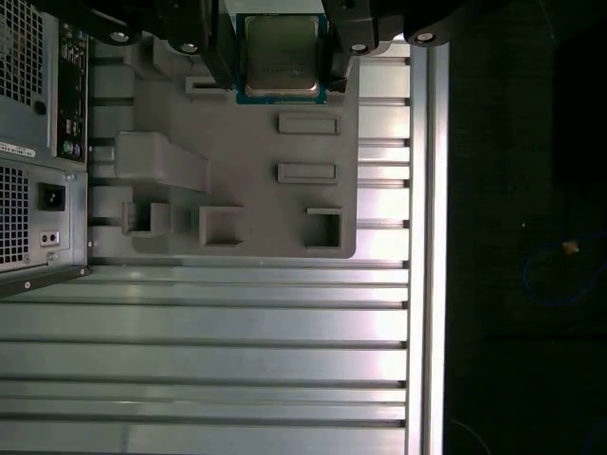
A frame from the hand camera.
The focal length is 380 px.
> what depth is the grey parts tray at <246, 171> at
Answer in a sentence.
The grey parts tray at <246, 171> has a depth from the camera of 0.361m.
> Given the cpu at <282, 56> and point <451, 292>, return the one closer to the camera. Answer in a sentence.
Of the cpu at <282, 56> and point <451, 292>, the one in front from the camera's view is the cpu at <282, 56>.
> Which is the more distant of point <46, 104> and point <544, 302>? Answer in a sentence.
Of the pair point <46, 104> and point <544, 302>, the one farther out is point <544, 302>.
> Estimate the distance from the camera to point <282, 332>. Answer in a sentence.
In this image, the depth of point <282, 332> is roughly 0.372m.
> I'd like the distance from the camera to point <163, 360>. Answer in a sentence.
Point <163, 360> lies at roughly 0.374m from the camera.
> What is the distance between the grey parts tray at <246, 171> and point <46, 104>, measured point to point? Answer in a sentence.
The direct distance between the grey parts tray at <246, 171> and point <46, 104> works out to 0.172m.
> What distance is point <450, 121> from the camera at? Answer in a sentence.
The scene depth at point <450, 121> is 1.212m.
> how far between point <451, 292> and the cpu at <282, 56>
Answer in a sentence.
From point <451, 292> to the cpu at <282, 56> it is 1.221m.
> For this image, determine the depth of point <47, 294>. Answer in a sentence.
The z-distance from the camera to point <47, 294> is 0.375m.
